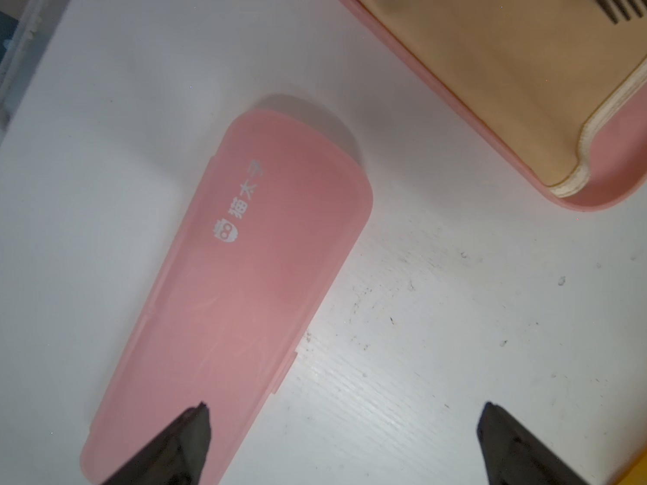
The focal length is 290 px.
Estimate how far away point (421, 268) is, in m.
0.164
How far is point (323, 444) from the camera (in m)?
0.187
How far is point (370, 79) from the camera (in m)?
0.140
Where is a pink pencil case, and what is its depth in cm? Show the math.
Position in the image: (230, 305)
Opposite edges: (160, 271), (298, 345)
Apparent size = √((298 - 160)² + (345 - 271)²) = 157 px
Physical size ≈ 7.8 cm
Distance from the camera = focal length × physical size / apparent size = 290 × 7.8 / 157 = 14.4 cm
